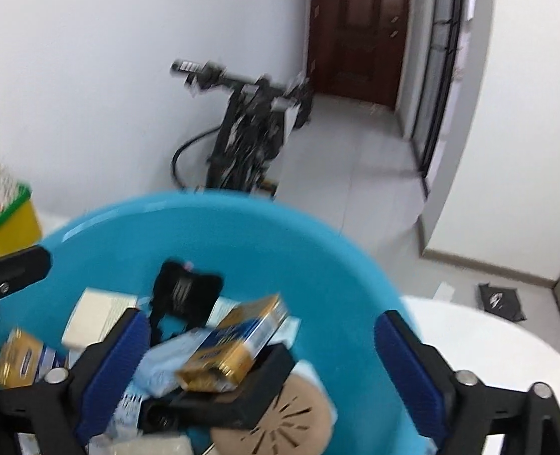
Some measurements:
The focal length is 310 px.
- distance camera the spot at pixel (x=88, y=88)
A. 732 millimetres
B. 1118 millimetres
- A
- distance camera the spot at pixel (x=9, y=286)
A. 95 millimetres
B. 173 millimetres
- A
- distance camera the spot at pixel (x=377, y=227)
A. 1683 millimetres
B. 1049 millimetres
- A
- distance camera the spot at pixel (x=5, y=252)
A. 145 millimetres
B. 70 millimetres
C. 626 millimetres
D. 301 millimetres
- D
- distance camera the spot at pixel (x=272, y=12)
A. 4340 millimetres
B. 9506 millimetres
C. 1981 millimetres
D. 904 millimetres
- C
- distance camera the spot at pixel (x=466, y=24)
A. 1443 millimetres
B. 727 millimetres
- A
